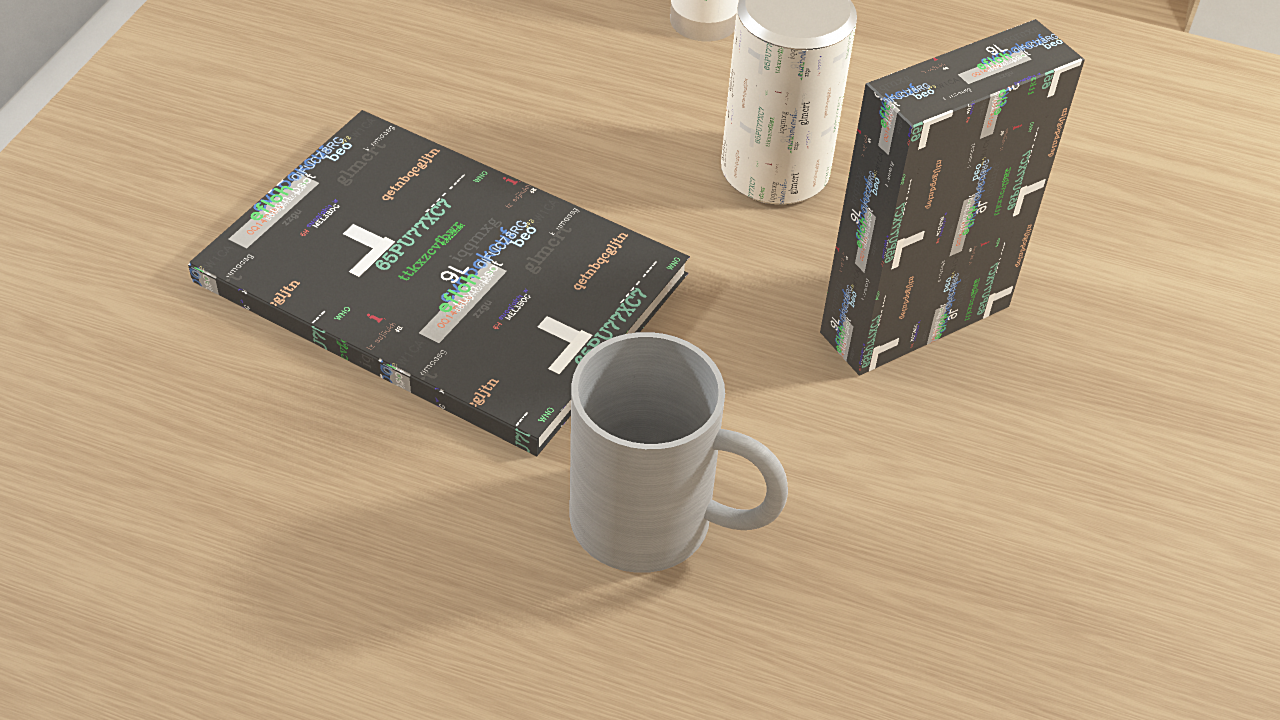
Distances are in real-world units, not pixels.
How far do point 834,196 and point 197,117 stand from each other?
39.1 centimetres

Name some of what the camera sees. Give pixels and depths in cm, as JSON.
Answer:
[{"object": "box", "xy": [945, 191], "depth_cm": 80.0}, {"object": "can", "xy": [786, 96], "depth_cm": 90.1}]

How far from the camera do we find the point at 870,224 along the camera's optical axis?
811 millimetres

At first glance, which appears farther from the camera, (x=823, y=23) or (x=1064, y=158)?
(x=1064, y=158)

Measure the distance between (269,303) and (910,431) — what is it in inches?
13.74

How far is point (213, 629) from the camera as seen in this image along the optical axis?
2.489 feet

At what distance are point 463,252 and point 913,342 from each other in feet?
0.831

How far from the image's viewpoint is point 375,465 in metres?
0.826

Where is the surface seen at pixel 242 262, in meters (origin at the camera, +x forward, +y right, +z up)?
(0.897, -0.219, 0.054)

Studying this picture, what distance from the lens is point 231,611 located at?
2.512 ft

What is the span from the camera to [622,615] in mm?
773

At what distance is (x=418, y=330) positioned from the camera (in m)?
0.869

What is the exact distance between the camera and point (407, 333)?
0.867 meters

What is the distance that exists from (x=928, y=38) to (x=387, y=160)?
37.3 cm

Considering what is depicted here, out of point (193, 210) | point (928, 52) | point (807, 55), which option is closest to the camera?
point (807, 55)

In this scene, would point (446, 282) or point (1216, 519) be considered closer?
point (1216, 519)

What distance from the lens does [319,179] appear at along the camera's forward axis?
944mm

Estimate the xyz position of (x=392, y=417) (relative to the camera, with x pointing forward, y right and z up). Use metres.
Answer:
(0.847, -0.129, -0.030)
